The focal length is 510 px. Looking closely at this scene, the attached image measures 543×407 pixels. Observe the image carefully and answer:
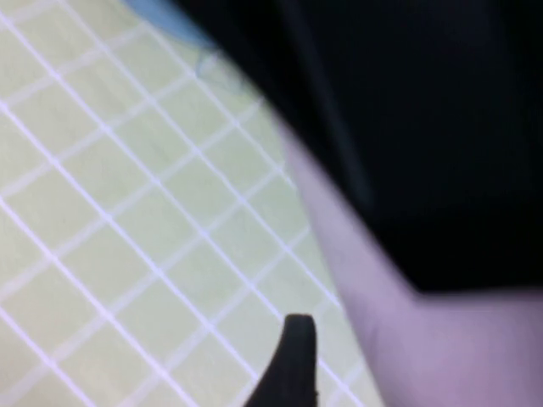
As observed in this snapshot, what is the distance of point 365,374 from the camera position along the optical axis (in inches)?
14.62

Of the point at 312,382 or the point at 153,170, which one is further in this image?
the point at 153,170

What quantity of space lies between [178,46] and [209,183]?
11.1 centimetres

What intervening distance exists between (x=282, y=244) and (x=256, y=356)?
8.2cm

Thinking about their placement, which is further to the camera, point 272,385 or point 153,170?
point 153,170

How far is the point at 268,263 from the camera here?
0.367m

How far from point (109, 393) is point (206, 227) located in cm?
12.0

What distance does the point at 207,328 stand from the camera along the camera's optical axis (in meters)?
0.333

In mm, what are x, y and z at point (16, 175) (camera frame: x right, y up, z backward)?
(-151, 21, -315)

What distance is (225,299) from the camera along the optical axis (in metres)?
0.344

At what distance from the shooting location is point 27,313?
295mm

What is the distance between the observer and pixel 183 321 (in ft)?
1.074

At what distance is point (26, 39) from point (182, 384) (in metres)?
0.248

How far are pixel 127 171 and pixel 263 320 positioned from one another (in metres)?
0.136

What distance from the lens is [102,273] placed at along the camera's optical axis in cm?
31.6

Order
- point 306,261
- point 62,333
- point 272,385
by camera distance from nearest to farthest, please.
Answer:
point 272,385
point 62,333
point 306,261

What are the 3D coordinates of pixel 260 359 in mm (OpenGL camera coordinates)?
(-3, -99, -341)

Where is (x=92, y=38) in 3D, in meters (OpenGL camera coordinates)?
(-0.121, 0.121, -0.363)

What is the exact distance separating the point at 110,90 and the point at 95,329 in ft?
0.532

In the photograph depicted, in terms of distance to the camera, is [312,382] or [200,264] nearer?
[312,382]

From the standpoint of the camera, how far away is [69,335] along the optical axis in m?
0.300

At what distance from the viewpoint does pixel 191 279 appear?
1.110ft

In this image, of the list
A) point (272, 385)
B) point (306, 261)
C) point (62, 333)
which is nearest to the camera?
point (272, 385)
